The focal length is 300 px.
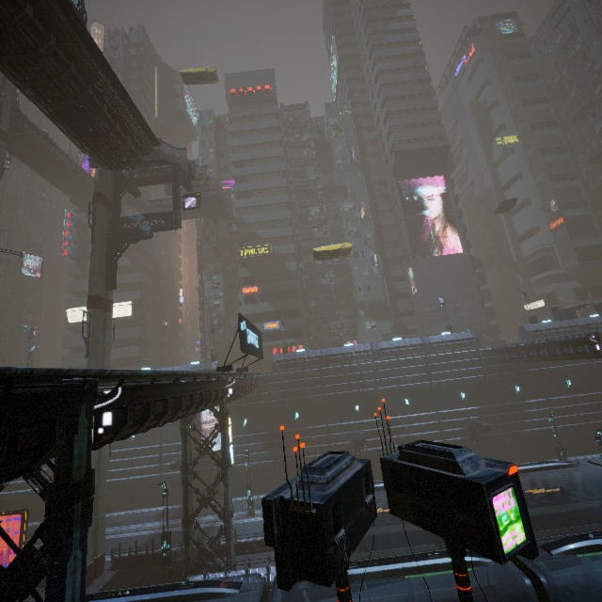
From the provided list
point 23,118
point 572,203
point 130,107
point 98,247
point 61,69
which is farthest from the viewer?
point 572,203

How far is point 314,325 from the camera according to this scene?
1876 inches

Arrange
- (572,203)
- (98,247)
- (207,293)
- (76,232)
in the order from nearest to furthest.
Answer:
(98,247)
(207,293)
(76,232)
(572,203)

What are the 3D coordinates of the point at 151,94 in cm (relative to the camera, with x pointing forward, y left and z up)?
(6256, 3099, 4291)

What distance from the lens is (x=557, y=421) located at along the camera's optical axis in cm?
3195

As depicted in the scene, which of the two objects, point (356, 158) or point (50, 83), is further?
point (356, 158)

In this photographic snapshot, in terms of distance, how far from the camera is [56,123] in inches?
776

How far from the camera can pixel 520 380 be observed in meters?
33.2

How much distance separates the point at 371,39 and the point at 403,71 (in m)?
8.98

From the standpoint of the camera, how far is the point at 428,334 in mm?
45438

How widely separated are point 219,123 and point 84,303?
40225mm

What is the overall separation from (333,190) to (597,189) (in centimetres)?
5769

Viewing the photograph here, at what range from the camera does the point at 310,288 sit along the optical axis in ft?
161

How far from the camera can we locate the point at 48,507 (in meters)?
6.80

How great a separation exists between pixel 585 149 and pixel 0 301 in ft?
388

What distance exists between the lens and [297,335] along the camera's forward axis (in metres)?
44.7

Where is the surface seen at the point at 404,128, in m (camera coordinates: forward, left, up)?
(50.84, -17.56, 29.16)

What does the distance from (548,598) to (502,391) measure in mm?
28296

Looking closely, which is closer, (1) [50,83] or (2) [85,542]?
(2) [85,542]

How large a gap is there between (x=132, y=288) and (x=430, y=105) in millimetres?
59275

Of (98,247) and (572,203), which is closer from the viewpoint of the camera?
(98,247)

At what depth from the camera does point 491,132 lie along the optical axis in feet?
219

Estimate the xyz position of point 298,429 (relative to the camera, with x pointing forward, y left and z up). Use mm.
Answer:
(32344, 253, -13797)
